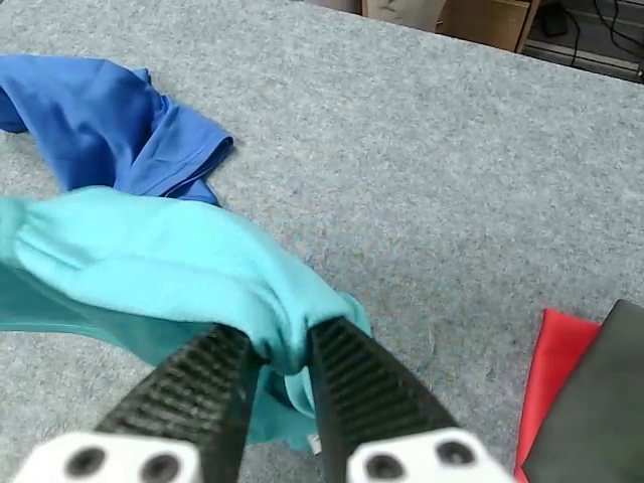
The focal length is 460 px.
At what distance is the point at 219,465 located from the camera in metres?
0.084

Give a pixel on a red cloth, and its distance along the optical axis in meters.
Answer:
(554, 372), 0.312 meters

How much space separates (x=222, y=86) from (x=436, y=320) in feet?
1.027

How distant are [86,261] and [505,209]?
1.035 ft

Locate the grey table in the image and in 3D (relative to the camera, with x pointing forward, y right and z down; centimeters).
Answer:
(432,151), at (39.4, 10.0, -7.4)

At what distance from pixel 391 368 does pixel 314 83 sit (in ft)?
1.277

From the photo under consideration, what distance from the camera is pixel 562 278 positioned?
1.113 ft

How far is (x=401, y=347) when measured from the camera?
0.346 m

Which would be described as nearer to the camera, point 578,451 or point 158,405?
point 158,405

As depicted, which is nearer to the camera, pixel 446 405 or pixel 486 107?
pixel 446 405

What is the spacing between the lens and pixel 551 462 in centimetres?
29.2

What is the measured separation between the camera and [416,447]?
7.8cm

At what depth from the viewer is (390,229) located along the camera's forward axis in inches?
14.88

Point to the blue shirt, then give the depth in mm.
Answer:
[110,121], 408 mm

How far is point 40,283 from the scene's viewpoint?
0.473 feet

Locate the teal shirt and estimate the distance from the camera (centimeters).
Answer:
(151,252), 14.2 centimeters

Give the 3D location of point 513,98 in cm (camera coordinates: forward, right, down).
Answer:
(39.8, 17.1, -12.0)

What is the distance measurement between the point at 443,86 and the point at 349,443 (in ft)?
1.270

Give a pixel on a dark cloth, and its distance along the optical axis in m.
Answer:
[593,413], 0.292 m

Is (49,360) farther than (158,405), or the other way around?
(49,360)

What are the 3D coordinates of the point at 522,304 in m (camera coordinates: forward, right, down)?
(0.336, 0.151, 0.049)

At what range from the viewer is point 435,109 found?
0.408 m
